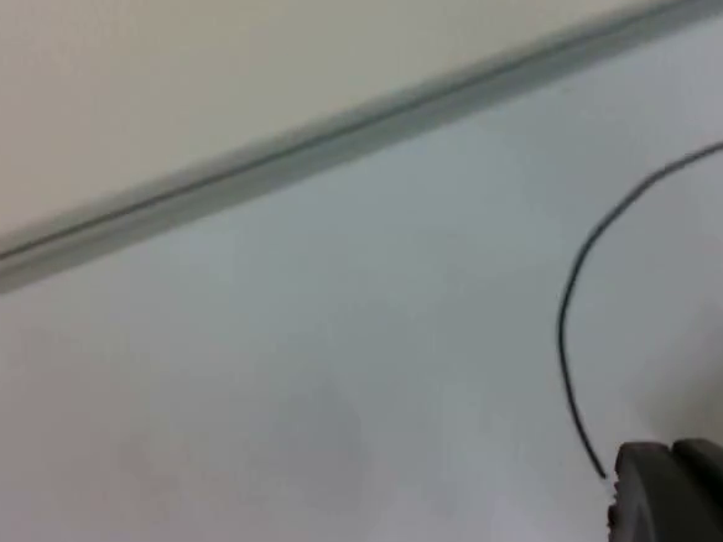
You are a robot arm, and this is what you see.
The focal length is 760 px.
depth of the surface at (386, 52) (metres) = 0.289
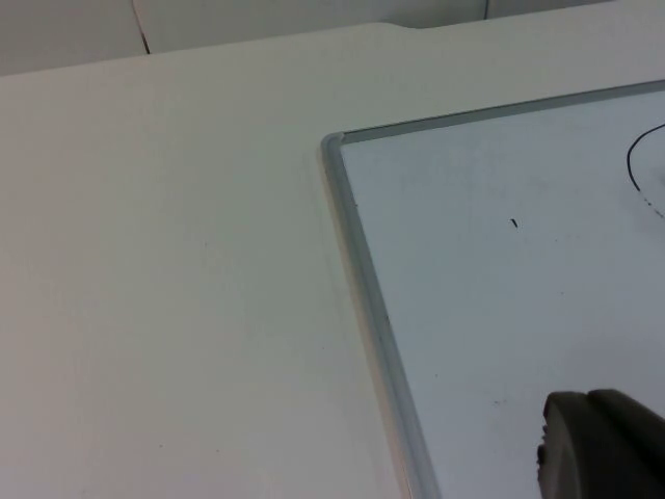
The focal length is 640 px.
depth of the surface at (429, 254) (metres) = 0.510
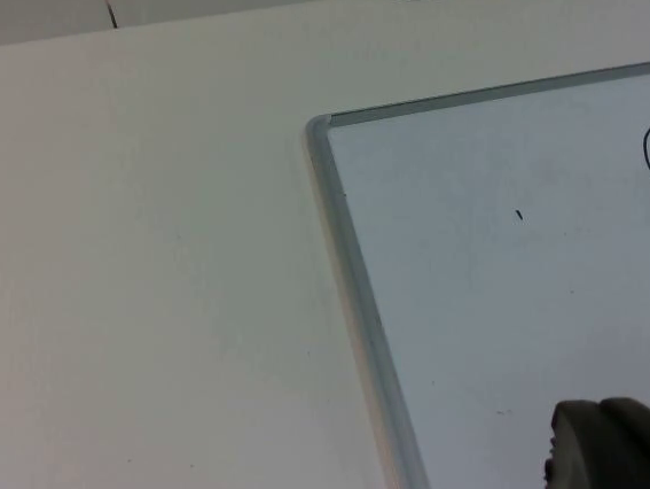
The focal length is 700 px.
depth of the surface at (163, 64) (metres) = 0.681
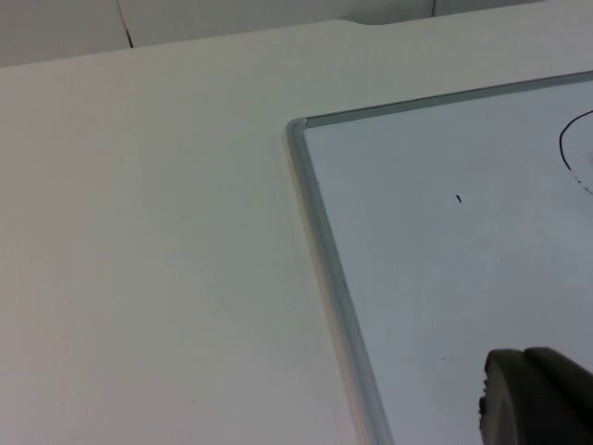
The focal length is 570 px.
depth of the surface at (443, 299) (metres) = 0.456
